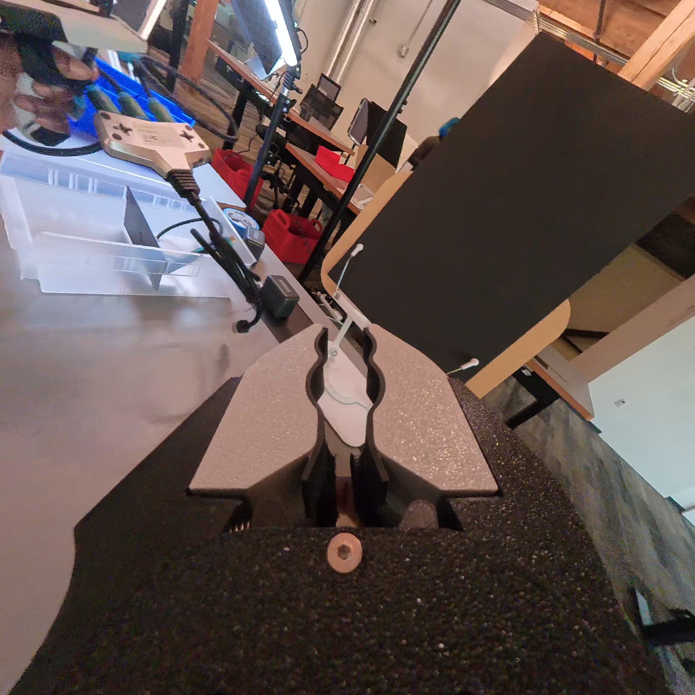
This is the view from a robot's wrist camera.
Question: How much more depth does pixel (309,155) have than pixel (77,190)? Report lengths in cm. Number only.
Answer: 171.1

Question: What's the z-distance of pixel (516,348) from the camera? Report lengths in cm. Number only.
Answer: 40.4

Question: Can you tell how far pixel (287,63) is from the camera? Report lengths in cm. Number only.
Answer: 70.5

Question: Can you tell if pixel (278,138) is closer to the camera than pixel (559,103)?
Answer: No.

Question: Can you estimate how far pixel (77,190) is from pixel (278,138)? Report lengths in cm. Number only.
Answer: 215.9

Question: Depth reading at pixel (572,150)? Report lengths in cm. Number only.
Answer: 38.1

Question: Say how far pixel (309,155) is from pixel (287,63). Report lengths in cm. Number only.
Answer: 167.6

